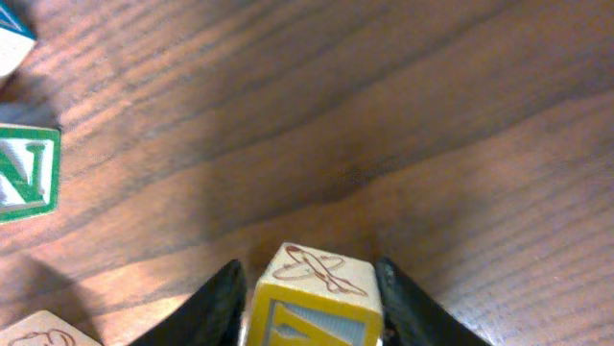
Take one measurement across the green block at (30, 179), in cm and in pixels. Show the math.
Physical size: about 3.0 cm
Endpoints: (30, 127), (30, 216)
Size in pixels = 216 - 127 = 89 px
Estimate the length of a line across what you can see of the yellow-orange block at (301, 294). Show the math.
Physical size: about 3.1 cm
Endpoints: (254, 294), (379, 294)
Size in pixels = 379 - 254 = 125 px
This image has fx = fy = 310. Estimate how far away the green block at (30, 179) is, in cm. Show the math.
Distance from the camera = focal length * physical size / size in pixels = 310 * 3.0 / 89 = 10.4 cm
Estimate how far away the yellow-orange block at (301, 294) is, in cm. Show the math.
Distance from the camera = focal length * physical size / size in pixels = 310 * 3.1 / 125 = 7.7 cm
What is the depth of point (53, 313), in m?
0.115
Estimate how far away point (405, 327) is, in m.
0.071
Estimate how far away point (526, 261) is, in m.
0.091
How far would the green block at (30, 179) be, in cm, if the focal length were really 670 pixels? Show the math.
Distance from the camera = focal length * physical size / size in pixels = 670 * 3.0 / 89 = 22.6 cm
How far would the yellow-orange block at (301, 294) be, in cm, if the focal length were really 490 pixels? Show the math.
Distance from the camera = focal length * physical size / size in pixels = 490 * 3.1 / 125 = 12.2 cm
